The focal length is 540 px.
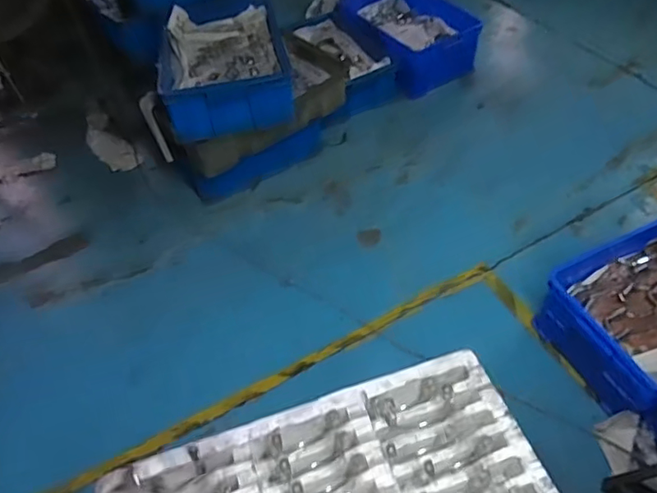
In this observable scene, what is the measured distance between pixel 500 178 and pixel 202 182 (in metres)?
1.041

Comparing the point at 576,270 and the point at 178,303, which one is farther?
the point at 178,303

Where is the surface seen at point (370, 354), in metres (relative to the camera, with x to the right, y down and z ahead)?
(0.112, 0.286, 1.432)

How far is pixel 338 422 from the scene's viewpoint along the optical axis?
744 mm

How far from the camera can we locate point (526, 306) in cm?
151.1

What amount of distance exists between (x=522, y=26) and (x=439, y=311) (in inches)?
68.90

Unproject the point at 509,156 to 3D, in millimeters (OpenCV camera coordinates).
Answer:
(671, -333, 2013)

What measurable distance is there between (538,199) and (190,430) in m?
1.351

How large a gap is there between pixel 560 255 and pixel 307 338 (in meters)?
0.814

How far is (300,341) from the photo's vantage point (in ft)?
5.709

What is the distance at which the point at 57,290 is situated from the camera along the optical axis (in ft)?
5.400

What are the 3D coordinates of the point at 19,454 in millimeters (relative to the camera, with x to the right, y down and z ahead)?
(-884, 595, 1537)

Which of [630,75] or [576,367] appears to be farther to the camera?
[630,75]

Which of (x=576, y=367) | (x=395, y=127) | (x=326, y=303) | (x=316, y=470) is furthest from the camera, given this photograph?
(x=395, y=127)

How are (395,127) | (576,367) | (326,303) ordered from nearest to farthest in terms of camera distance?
(576,367), (326,303), (395,127)

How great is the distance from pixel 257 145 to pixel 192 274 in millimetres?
474

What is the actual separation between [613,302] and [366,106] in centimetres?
111.5

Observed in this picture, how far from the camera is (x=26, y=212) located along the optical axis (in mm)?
1987

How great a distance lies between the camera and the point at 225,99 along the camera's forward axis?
4.932 feet

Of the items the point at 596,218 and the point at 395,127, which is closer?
the point at 596,218

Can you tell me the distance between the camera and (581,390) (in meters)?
1.347

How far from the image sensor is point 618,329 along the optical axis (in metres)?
1.316

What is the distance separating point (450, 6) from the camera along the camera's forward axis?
7.545 feet
